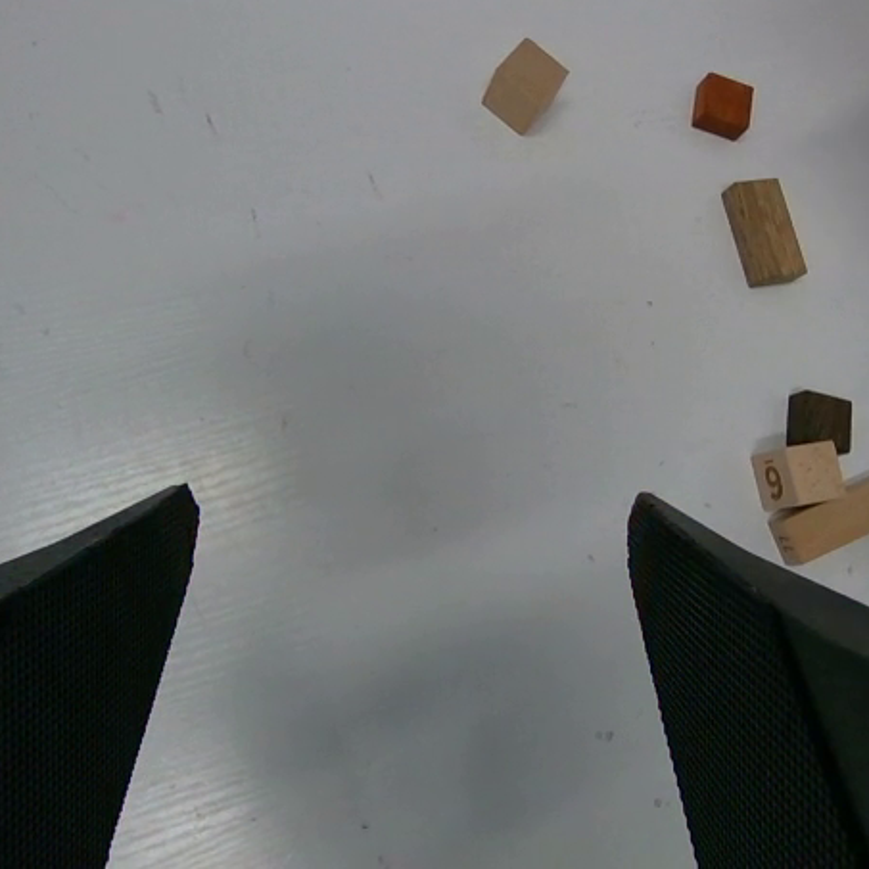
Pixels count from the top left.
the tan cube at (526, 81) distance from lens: 39.4 cm
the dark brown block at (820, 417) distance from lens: 40.1 cm
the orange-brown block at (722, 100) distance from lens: 43.3 cm
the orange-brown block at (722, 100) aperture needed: 3.4 cm
